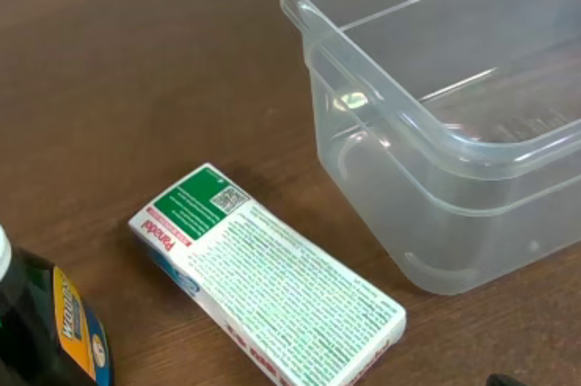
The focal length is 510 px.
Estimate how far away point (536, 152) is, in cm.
15.6
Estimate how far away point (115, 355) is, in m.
0.230
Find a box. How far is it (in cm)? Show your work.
Pixel: (308, 319)
Edge pixels: (220, 325), (306, 241)
Size in the image = sqrt((306 - 220)^2 + (325 - 241)^2) = 120 px
Physical size: about 5.1 cm
Distance from the camera = focal length * physical size / size in the image = 510 * 5.1 / 120 = 21.7 cm
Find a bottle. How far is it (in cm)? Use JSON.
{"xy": [25, 327], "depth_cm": 16.1}
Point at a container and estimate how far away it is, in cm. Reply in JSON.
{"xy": [525, 93], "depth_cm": 29.0}
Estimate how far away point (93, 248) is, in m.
0.269
